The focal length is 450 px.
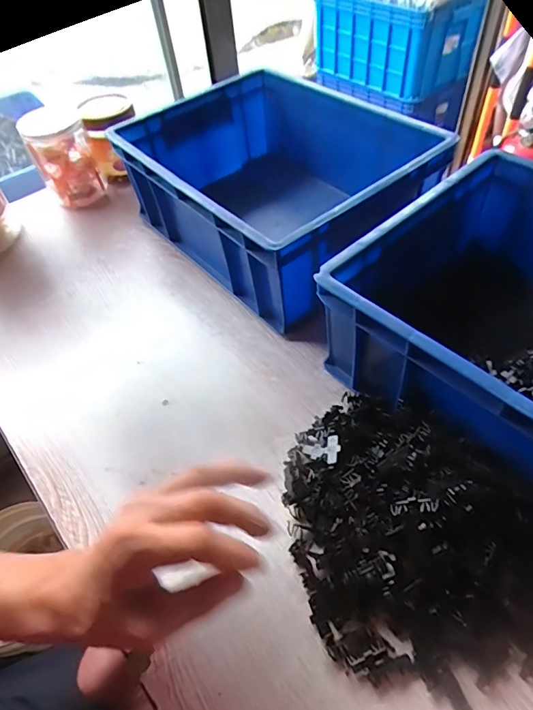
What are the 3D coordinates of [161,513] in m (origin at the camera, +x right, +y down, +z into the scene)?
(-0.065, 0.097, 0.277)

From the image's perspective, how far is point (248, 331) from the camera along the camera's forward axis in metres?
0.503

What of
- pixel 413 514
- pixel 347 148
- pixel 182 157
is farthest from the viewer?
pixel 182 157

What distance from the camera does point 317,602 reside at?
32.8 centimetres

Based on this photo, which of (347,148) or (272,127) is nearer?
(347,148)

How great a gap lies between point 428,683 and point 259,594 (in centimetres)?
12.4

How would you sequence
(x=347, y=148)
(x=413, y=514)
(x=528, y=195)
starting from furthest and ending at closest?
1. (x=347, y=148)
2. (x=528, y=195)
3. (x=413, y=514)

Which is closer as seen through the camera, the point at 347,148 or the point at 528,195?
the point at 528,195

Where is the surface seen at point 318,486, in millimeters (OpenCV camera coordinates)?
(43, 109, 371)

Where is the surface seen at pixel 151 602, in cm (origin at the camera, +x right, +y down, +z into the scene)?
(-6.7, 14.4, 26.3)

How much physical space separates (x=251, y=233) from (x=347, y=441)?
0.664ft

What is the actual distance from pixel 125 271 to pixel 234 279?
18.2 centimetres

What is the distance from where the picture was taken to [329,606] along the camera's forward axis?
326mm

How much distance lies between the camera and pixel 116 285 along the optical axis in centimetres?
59.1

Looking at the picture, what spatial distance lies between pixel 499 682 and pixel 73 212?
78.0 centimetres

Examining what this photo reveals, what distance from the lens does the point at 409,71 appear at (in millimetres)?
1732

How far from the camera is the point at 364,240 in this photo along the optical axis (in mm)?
393

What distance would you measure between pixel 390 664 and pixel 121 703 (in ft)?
0.980

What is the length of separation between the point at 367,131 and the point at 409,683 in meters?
0.542

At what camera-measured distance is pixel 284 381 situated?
1.521 ft

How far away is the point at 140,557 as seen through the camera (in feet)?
0.830

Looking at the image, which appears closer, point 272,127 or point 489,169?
point 489,169

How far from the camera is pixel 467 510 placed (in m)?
0.323
